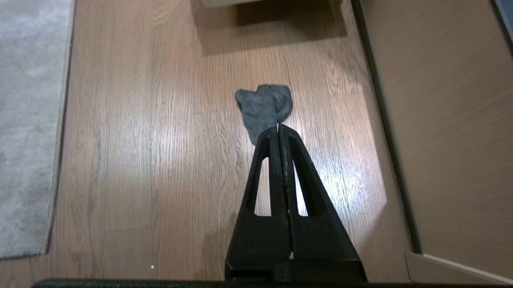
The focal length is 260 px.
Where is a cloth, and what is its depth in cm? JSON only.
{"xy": [262, 105], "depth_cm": 65.9}
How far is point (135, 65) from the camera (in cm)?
78.7
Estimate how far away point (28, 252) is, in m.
0.648
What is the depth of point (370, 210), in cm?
61.8
